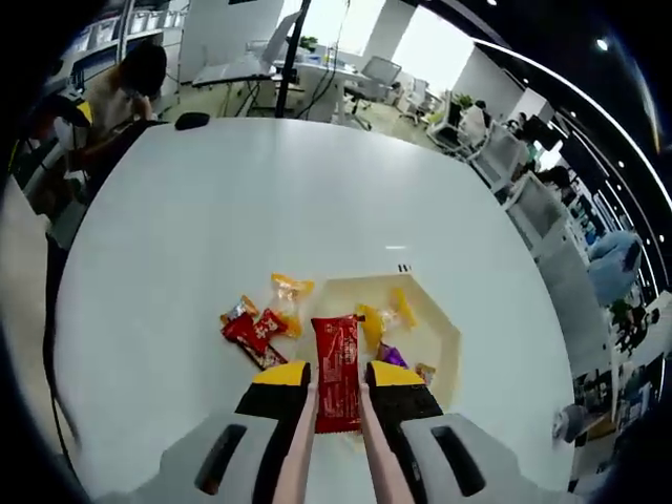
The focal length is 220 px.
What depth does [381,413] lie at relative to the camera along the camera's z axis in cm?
6.1

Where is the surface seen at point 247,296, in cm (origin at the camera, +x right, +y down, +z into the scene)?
(-10.9, 4.4, 24.3)

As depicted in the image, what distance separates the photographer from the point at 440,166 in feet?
2.073

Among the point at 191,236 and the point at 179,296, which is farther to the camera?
the point at 191,236

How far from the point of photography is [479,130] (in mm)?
2175

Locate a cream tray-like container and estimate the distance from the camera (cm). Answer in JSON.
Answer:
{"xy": [446, 328], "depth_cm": 26.2}

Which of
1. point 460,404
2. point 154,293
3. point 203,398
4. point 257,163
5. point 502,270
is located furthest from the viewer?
point 502,270

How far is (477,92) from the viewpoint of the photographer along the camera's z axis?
339.4 cm

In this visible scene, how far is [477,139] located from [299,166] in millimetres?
3042

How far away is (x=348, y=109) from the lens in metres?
2.438

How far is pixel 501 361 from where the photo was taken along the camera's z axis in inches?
11.44

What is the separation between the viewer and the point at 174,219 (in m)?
0.264

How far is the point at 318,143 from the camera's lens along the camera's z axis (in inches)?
18.91

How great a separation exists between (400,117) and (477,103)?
1.879 meters

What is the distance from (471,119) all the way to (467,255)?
2981mm

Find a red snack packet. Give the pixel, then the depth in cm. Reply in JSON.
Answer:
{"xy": [336, 362], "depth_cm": 12.9}

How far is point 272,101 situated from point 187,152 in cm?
258.4

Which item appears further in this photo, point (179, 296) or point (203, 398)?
point (179, 296)

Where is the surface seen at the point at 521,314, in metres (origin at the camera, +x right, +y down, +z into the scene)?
(0.419, 0.127, 0.375)
